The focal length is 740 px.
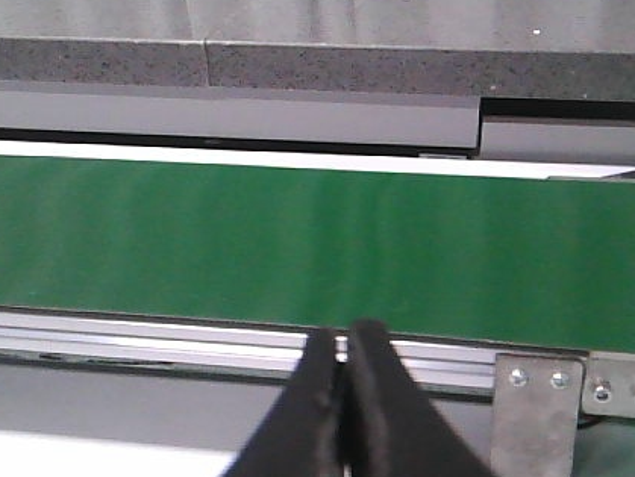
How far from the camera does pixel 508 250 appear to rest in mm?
359

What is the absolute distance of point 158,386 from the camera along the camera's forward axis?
397 mm

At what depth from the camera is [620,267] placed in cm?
34.5

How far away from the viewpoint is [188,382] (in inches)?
15.76

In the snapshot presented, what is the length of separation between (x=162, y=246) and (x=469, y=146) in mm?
321

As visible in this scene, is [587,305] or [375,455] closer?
[375,455]

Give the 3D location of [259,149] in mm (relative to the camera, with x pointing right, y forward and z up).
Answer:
(-50, 646, 78)

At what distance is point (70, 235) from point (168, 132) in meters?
0.277

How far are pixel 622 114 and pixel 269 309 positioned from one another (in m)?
0.388

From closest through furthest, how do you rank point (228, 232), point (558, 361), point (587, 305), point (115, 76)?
point (558, 361)
point (587, 305)
point (228, 232)
point (115, 76)

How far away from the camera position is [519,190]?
0.410 m

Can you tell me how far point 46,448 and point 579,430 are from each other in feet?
0.814

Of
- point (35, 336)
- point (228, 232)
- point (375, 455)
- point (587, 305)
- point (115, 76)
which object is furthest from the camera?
point (115, 76)

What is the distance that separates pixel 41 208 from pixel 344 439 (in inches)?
14.18

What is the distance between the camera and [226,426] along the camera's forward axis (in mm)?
371

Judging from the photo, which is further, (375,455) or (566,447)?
(566,447)

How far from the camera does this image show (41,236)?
1.265 feet

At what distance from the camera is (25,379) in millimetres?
407

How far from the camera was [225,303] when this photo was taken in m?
0.333

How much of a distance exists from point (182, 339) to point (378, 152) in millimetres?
339

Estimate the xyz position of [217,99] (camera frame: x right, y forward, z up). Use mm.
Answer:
(-84, 623, 117)

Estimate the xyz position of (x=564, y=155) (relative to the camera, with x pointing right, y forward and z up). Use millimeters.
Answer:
(201, 599, 68)

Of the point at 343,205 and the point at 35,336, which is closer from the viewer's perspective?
the point at 35,336
